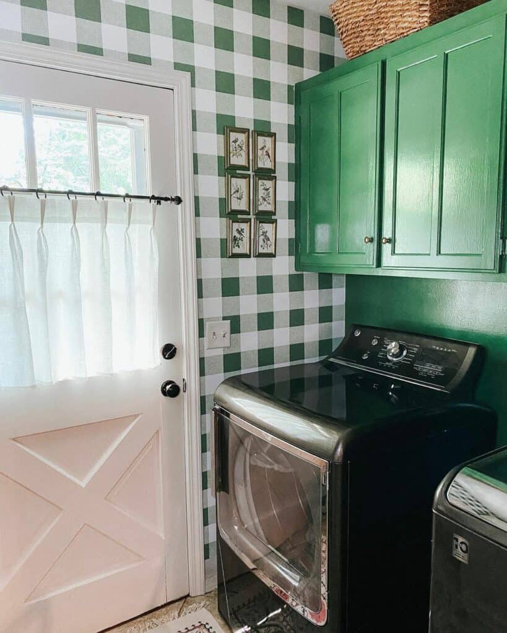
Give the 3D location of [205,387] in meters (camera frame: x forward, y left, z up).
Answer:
(2.10, 0.20, -0.31)

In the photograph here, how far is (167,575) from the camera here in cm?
209

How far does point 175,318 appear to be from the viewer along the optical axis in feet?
6.53

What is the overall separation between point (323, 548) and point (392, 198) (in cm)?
118

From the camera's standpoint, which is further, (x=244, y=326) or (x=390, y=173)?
(x=244, y=326)

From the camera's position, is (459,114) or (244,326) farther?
(244,326)

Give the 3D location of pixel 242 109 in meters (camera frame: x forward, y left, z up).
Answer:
(2.05, 0.04, 0.87)

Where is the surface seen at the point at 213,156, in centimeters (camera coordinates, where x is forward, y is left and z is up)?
(200, 17, 66)

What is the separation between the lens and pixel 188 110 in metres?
1.92

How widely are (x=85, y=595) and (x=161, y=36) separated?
7.14ft

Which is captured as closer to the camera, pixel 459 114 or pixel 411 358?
pixel 459 114

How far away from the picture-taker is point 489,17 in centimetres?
138

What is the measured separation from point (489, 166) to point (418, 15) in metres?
0.61

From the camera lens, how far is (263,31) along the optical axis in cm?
206

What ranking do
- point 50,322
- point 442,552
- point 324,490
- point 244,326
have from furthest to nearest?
point 244,326
point 50,322
point 324,490
point 442,552

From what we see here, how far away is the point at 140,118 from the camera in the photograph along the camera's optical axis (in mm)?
1853

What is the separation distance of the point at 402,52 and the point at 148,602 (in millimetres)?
2336

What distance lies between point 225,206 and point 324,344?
0.85m

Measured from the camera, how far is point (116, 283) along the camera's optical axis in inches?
72.2

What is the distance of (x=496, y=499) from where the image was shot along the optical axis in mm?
1049

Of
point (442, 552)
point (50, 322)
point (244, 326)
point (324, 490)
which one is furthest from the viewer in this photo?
point (244, 326)

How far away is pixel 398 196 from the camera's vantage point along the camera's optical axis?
68.0 inches

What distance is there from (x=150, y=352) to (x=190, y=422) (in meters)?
0.37
